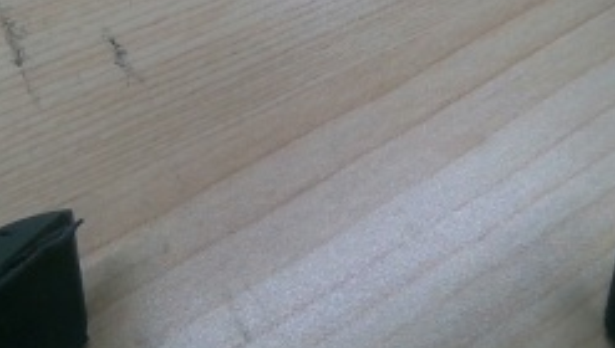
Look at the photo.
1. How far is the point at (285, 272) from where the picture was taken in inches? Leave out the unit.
4.0
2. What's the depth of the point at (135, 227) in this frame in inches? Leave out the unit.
4.1
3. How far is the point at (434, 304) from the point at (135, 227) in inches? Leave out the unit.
2.3
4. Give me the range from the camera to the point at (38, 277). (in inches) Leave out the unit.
2.9
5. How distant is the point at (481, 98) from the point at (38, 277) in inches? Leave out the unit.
3.7
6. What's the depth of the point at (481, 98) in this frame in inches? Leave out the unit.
4.8
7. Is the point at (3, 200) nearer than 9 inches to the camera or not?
yes
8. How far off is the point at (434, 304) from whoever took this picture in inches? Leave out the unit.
3.9
